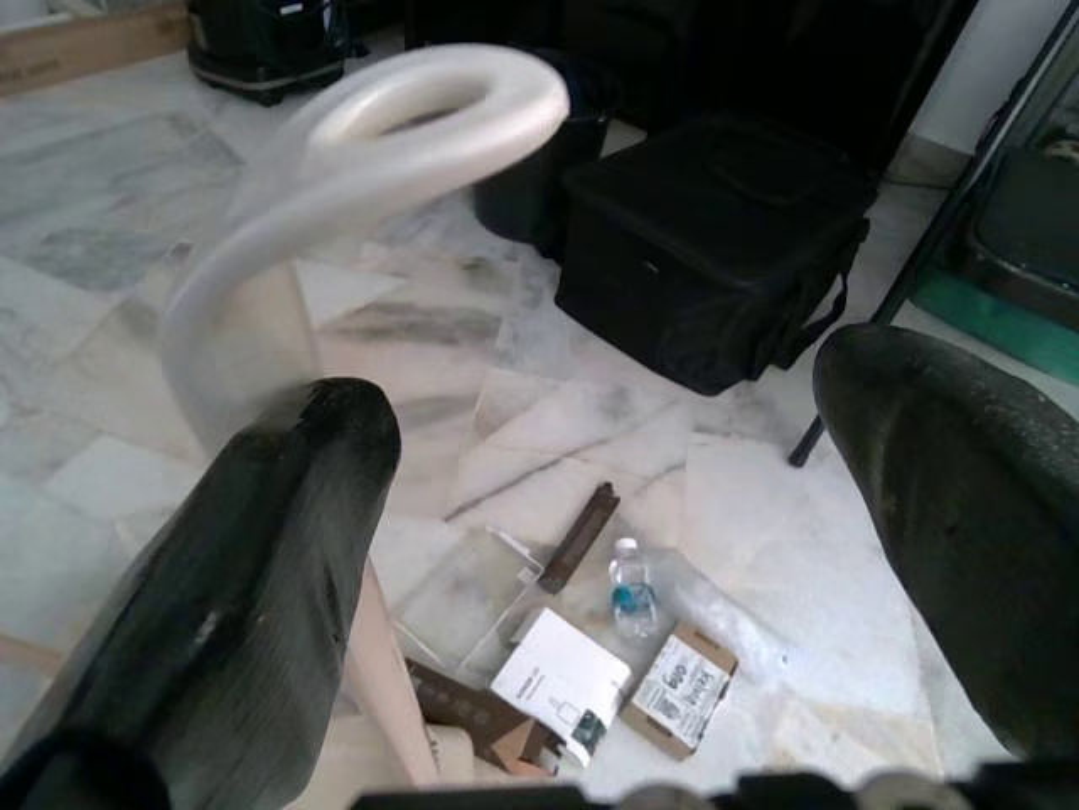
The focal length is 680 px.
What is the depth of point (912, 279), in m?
0.88
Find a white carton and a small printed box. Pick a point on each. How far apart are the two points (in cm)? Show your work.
White carton: at (562, 670), depth: about 73.3 cm
Small printed box: at (678, 685), depth: about 72.8 cm
Gap across the image: about 12.7 cm
Depth gap = 73.3 - 72.8 = 0.5 cm
Straight-line distance = sqrt(gap across the image^2 + depth gap^2) = sqrt(12.7^2 + 0.5^2) = 12.7 cm
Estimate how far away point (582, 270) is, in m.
1.08
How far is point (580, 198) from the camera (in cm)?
100.4
